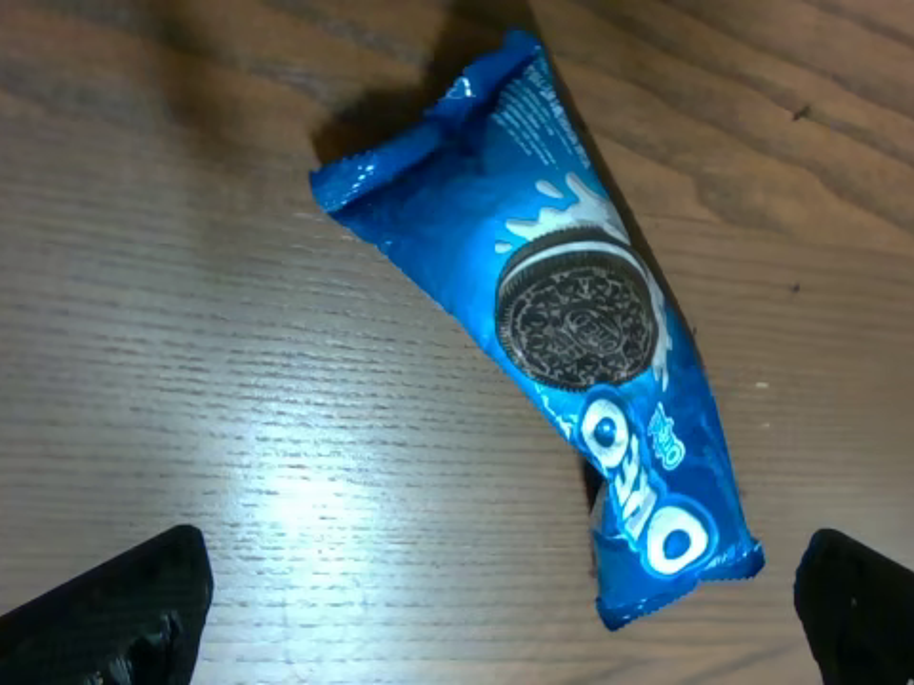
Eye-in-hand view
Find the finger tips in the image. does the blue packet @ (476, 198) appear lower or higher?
higher
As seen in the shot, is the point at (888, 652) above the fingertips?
no
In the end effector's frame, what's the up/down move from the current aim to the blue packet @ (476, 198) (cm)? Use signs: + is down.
-4.0
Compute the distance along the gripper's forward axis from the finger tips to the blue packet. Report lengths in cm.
6.8
